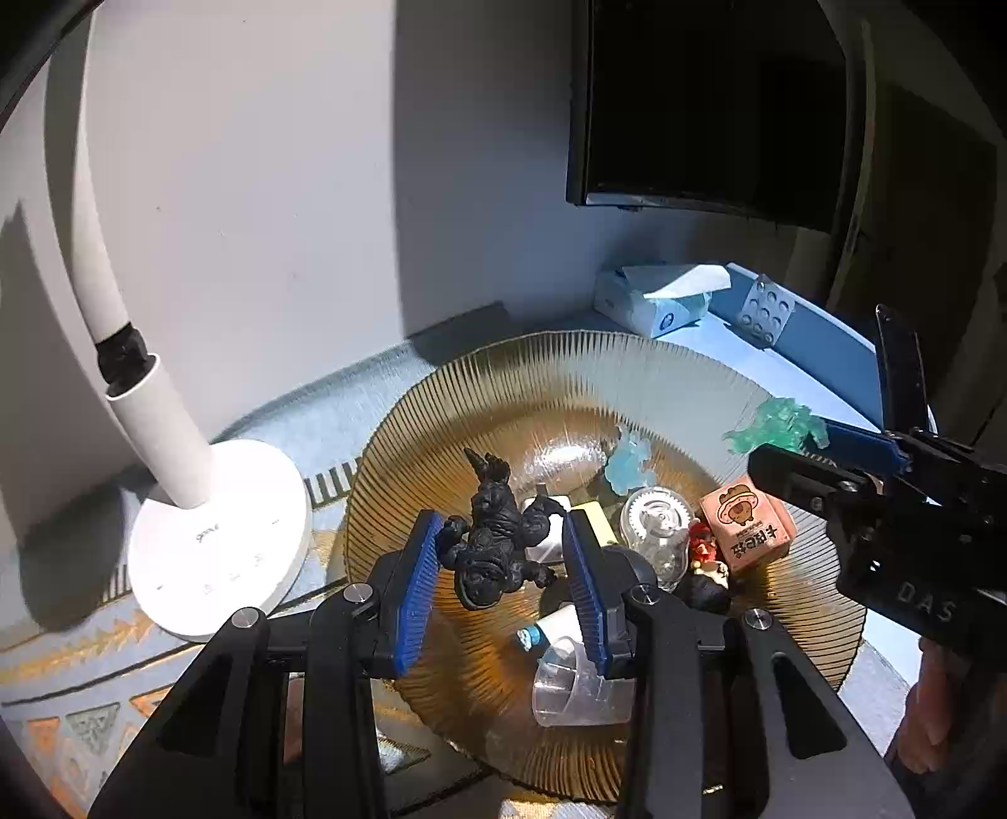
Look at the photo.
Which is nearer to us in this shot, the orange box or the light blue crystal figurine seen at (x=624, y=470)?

Going with the orange box.

